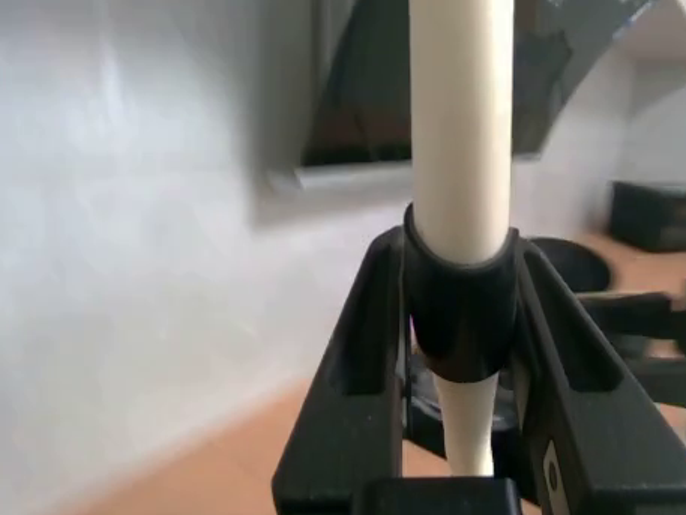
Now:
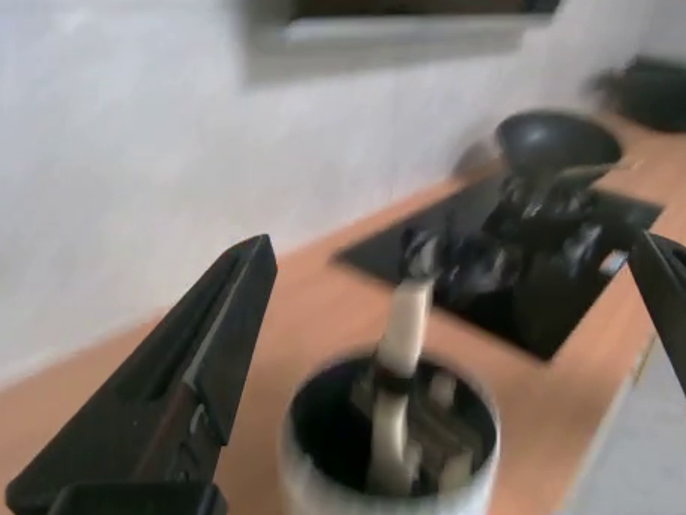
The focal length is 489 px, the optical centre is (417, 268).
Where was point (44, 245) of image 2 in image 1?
[30, 403]
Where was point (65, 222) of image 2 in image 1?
[56, 377]
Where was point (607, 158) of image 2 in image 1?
[598, 286]
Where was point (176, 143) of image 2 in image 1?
[181, 289]
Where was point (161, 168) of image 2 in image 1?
[163, 315]
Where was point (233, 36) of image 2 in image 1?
[245, 186]
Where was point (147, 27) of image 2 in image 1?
[164, 183]
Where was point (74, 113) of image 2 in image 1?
[81, 266]
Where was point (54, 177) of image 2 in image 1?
[52, 331]
